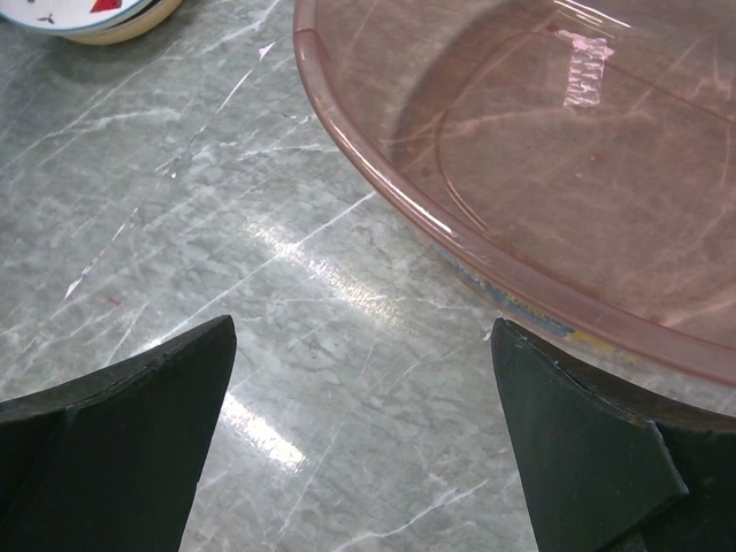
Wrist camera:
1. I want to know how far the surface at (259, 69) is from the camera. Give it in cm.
Approx. 46.1 centimetres.
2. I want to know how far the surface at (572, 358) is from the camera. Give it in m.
Approx. 0.108 metres.
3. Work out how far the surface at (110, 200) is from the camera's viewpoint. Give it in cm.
Approx. 44.2 centimetres.
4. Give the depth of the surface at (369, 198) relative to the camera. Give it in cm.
Approx. 39.2 centimetres.
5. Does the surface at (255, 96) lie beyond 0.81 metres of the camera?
Nope.
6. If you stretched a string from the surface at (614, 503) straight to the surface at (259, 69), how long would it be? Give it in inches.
Approx. 19.2 inches.
